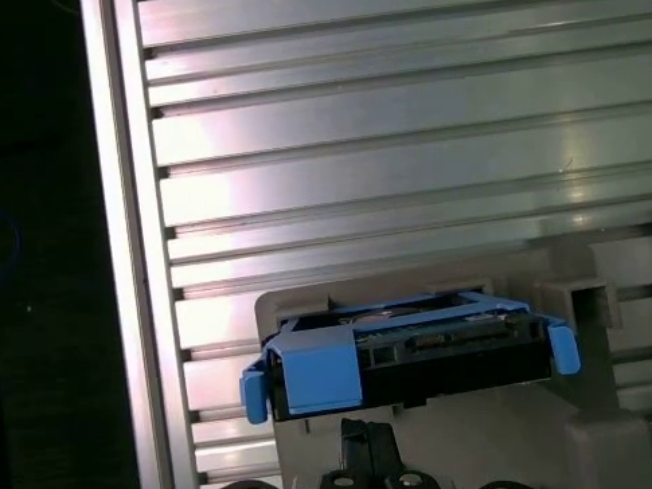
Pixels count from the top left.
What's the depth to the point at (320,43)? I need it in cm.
34.5 cm

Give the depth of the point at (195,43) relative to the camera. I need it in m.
0.348 m

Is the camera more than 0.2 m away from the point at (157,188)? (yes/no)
yes

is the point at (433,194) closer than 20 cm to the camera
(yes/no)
no

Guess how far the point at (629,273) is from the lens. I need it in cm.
34.0 cm

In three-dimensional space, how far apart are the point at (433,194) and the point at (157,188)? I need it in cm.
17.9 cm

